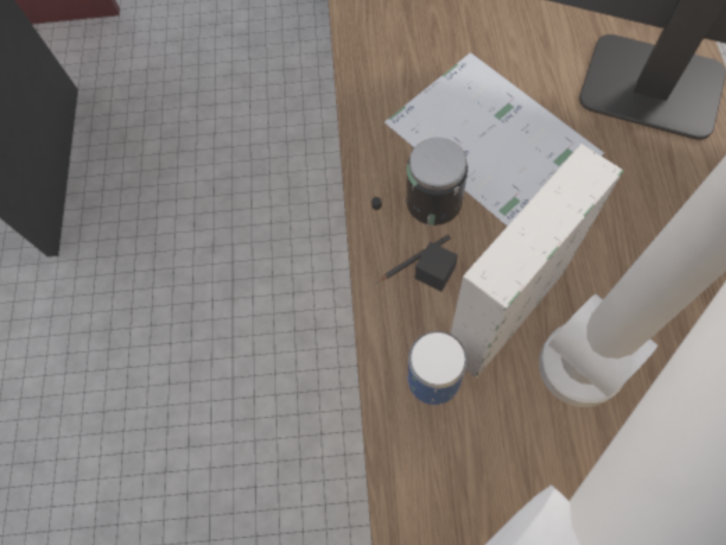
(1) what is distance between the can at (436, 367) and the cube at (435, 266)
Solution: Around 0.178 meters.
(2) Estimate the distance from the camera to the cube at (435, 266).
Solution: Around 0.902 meters.
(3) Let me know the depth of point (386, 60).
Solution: Around 1.118 meters.
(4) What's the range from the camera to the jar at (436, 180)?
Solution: Around 0.876 meters.
